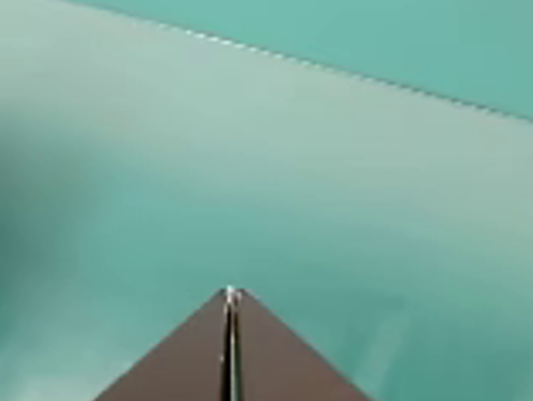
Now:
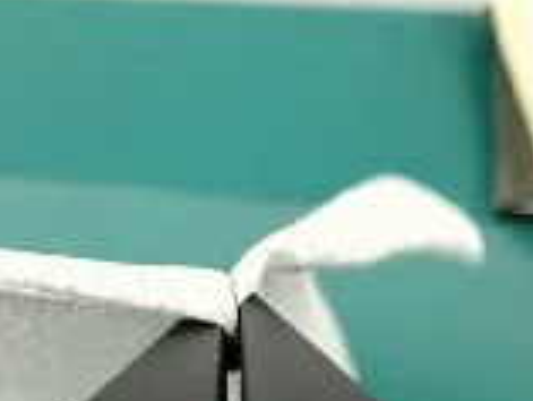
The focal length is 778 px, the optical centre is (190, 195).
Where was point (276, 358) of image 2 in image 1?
on the gripper
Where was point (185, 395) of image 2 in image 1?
on the gripper
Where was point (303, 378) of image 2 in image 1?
on the gripper
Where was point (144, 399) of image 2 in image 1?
on the gripper
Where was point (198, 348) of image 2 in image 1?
on the gripper
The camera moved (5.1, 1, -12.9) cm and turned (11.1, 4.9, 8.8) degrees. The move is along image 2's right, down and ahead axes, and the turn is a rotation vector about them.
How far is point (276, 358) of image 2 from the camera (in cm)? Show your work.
In image 1: it moves with the camera, so can't triangulate
Depth ≈ 13.2 cm
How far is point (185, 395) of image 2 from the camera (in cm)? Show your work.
In image 1: it moves with the camera, so can't triangulate
Depth ≈ 11.6 cm
